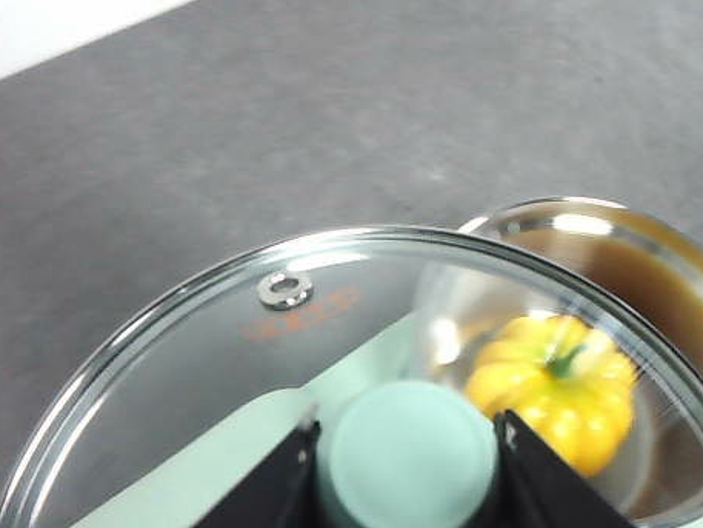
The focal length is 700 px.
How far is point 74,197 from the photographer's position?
19.79 inches

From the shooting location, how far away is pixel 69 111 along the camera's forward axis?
54.9 cm

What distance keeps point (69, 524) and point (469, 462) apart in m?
0.089

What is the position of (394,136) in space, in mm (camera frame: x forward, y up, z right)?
(546, 100, 34)

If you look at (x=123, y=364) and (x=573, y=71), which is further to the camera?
(x=573, y=71)

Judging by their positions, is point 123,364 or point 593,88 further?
point 593,88

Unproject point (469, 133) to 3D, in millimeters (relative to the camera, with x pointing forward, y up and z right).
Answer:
(551, 104, 94)

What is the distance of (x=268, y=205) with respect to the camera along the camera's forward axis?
0.504 m

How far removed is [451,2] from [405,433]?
60.3cm

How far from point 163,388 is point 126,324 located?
1.8cm

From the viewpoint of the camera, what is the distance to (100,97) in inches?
21.94

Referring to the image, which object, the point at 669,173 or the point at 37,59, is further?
the point at 37,59

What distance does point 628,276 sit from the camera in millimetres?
327

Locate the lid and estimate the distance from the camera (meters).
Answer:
(368, 410), 0.112 meters

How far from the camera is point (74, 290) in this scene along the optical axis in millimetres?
461

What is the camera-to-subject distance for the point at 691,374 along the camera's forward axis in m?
0.158

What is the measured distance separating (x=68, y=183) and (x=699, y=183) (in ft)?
1.536

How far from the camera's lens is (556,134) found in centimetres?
55.4
